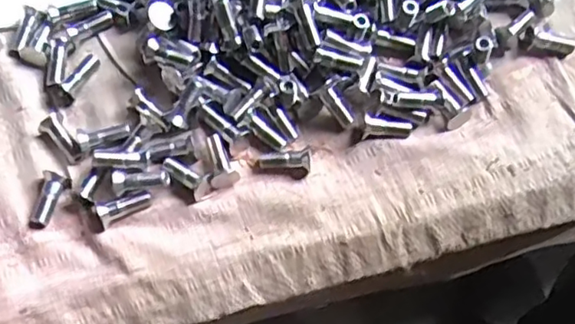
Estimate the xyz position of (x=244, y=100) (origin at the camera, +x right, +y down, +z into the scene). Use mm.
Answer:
(-30, -43, 433)

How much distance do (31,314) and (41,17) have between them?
0.722 ft

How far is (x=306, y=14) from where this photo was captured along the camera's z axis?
0.417 m

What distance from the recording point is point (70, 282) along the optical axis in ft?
1.278

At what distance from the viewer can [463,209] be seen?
41.3cm

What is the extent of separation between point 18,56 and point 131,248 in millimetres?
176

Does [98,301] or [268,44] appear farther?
[268,44]

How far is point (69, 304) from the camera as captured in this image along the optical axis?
0.384 m

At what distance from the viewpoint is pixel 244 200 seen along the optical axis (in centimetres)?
40.5

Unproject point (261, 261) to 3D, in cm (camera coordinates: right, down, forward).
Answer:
(-1.7, 6.4, 39.5)

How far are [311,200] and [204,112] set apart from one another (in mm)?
98

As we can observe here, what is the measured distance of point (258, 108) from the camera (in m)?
0.427

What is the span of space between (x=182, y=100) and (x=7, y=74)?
137 millimetres

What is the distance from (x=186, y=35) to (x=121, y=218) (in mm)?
138

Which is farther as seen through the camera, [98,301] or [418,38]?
[418,38]

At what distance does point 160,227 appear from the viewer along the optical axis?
15.93 inches

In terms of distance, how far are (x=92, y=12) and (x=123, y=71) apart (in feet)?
0.180

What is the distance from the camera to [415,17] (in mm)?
446

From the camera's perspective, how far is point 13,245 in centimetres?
40.2

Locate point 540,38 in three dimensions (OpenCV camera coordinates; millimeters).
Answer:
(187, -92, 450)

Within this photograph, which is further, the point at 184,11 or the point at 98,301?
the point at 184,11
